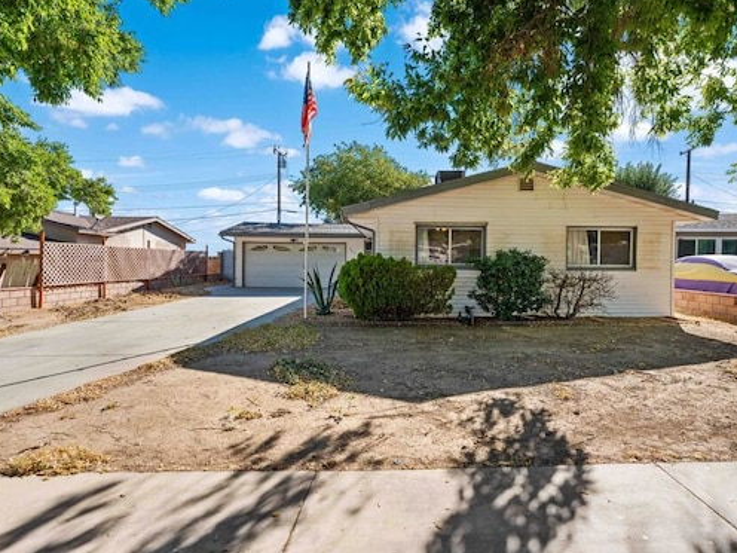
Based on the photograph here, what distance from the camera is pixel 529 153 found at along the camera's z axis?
25.2ft

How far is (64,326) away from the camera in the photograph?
10.2m

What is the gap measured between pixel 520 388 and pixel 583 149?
4058 millimetres

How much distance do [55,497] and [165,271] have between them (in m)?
18.8

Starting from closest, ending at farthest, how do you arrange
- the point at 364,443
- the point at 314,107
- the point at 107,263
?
the point at 364,443 → the point at 314,107 → the point at 107,263

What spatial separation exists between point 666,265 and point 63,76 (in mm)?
12464

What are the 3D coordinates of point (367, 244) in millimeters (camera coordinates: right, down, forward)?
(26, -1568, 20766)

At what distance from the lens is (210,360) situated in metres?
6.57

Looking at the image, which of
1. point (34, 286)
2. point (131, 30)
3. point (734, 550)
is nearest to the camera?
point (734, 550)

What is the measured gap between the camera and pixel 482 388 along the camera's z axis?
16.4ft

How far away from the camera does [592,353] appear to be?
6676 millimetres

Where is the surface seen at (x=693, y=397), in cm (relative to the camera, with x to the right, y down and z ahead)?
(356, 132, 452)

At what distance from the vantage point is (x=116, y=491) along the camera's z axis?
116 inches

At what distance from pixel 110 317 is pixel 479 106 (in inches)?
416

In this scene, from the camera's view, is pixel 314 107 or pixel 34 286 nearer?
pixel 314 107

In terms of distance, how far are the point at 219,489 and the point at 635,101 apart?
8048 mm

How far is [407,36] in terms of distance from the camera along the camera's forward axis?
19.8 ft

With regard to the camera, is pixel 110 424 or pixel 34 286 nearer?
pixel 110 424

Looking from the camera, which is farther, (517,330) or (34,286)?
(34,286)

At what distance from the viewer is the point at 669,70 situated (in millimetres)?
6746

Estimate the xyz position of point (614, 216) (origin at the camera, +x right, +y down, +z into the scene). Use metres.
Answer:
(6.03, -1.48, 10.11)

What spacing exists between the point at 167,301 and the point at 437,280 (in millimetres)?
10555

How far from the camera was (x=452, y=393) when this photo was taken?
482cm
